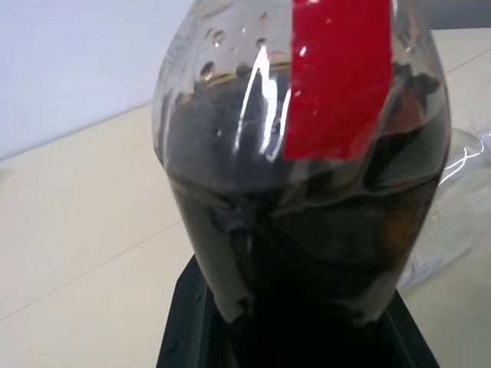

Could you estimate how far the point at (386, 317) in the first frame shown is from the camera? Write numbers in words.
sixty-six millimetres

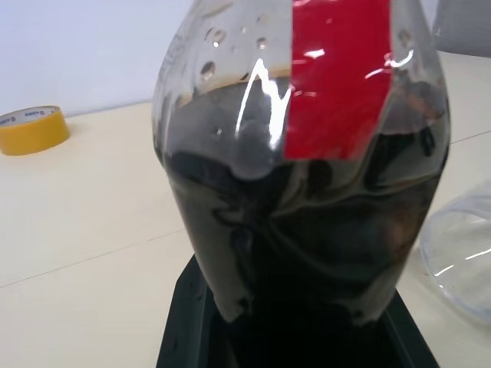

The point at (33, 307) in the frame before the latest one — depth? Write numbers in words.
two hundred nine millimetres

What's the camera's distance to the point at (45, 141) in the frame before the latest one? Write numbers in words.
four hundred eighty-five millimetres

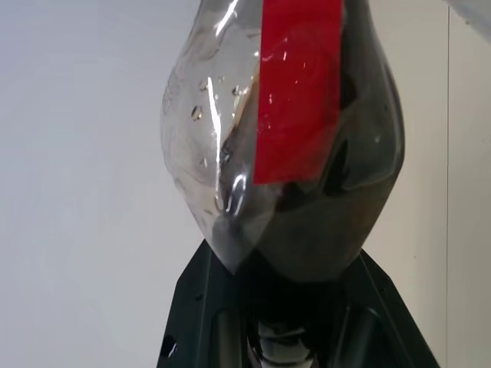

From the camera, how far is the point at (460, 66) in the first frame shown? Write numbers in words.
three hundred ninety-four millimetres

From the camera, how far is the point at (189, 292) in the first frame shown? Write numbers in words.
sixty-eight millimetres

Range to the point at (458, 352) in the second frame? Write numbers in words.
one hundred thirty-eight millimetres

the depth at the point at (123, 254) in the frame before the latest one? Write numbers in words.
two hundred sixteen millimetres

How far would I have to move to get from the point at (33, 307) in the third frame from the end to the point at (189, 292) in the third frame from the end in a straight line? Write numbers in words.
two hundred six millimetres

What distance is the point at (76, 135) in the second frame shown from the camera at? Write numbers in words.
four hundred thirty-one millimetres

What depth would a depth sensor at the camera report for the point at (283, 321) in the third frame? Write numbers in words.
sixty-eight millimetres

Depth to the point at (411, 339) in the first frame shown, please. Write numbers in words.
sixty-three millimetres

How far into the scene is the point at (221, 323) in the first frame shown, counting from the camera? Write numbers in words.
sixty-five millimetres

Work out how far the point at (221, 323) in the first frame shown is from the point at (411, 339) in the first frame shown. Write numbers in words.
forty millimetres

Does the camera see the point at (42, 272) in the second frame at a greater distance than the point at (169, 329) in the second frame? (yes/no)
yes

